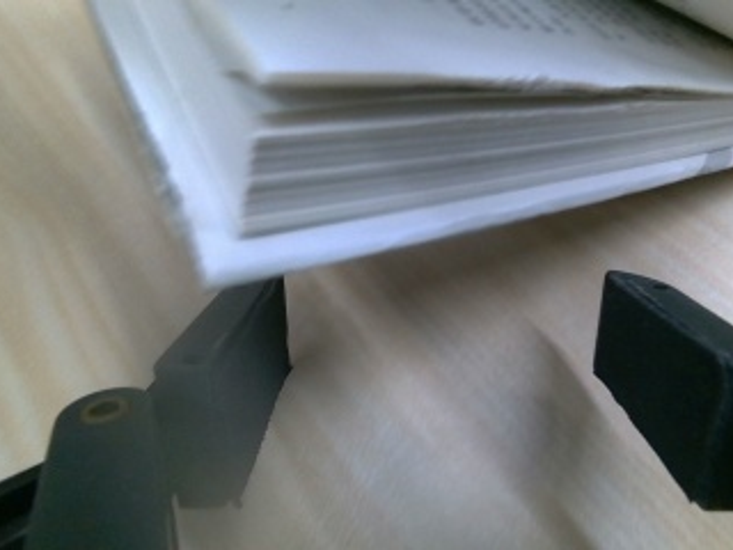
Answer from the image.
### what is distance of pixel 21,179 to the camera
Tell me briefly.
About 5.2 inches from the camera.

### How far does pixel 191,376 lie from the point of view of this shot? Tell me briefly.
Maybe 2.4 inches.

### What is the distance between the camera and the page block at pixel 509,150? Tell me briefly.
Approximately 3.0 inches.

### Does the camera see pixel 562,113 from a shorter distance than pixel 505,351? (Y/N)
Y

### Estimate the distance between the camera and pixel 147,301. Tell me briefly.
Somewhere near 4.6 inches.

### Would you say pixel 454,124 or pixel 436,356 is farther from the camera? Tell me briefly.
Pixel 436,356, I'd say.

